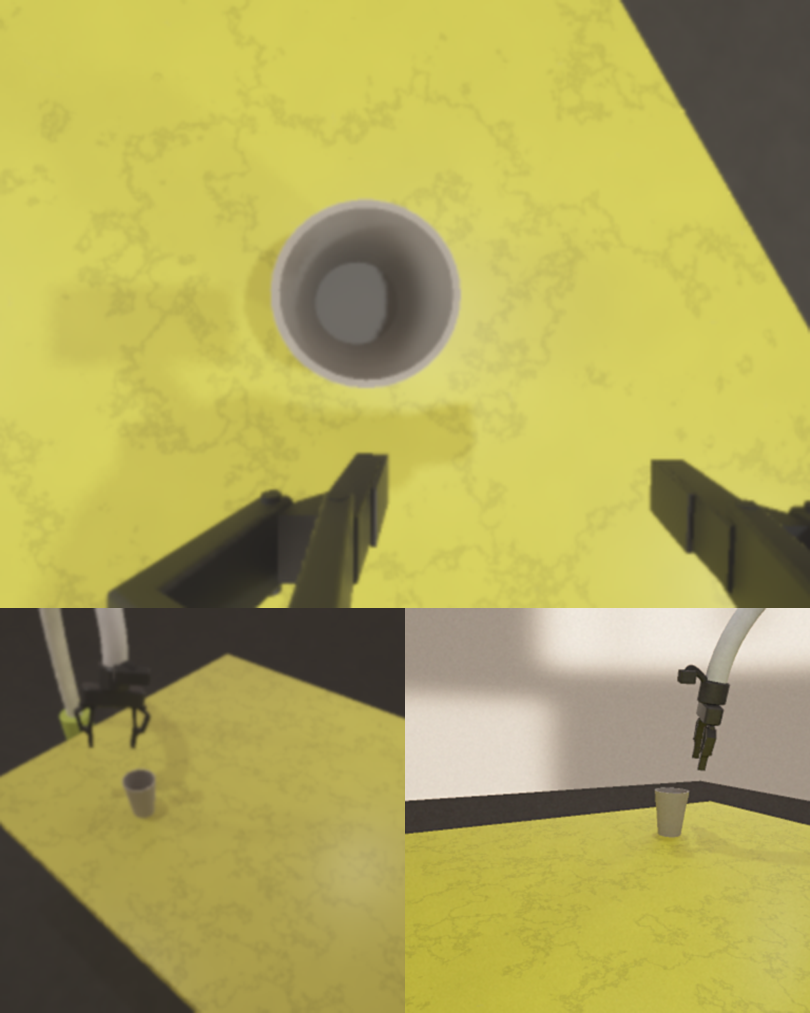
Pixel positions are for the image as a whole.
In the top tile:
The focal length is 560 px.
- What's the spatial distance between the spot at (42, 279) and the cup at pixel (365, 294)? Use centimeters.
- ~15.6 centimetres.
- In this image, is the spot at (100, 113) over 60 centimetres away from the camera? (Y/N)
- N.
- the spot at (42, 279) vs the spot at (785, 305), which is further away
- The spot at (785, 305).
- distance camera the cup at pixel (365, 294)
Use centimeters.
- ~30.2 centimetres.
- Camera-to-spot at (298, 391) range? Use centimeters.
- ~30.0 centimetres.
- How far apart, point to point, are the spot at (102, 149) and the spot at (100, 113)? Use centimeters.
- ~1.8 centimetres.
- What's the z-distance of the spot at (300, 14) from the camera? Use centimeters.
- ~30.8 centimetres.
